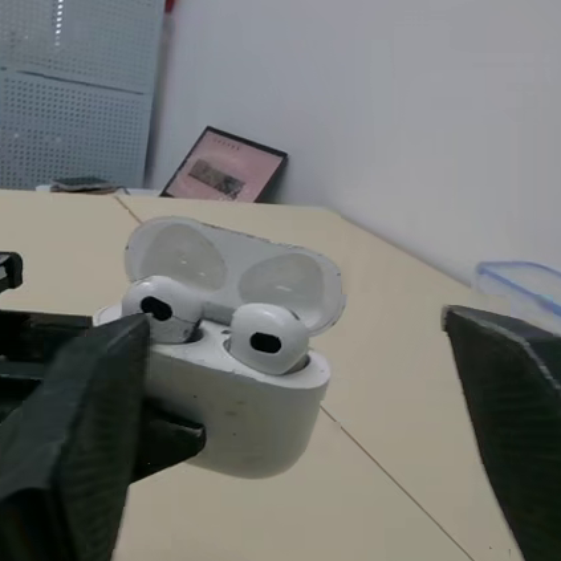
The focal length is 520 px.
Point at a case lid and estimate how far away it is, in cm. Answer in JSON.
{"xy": [234, 267], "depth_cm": 12.0}
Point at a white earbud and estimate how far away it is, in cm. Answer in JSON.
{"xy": [269, 338], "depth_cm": 10.7}
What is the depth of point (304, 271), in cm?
11.8
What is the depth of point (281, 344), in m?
0.104
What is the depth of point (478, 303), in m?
0.525
